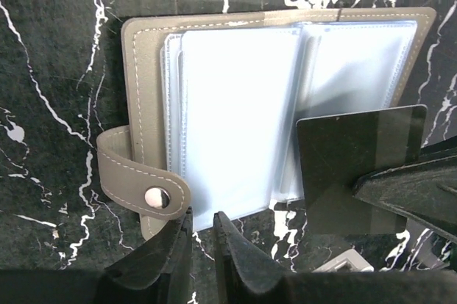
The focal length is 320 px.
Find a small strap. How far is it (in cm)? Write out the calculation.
Pixel: (128, 178)
Edges: (97, 140), (176, 218)
Size in the image = sqrt((176 - 97)^2 + (218 - 140)^2) = 111 px
Real size ≈ 4.3 cm
Distance = focal length * real size / size in the image = 320 * 4.3 / 111 = 12.4 cm
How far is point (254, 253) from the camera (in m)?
0.09
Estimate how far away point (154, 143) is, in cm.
13.0
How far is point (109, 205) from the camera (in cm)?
15.7
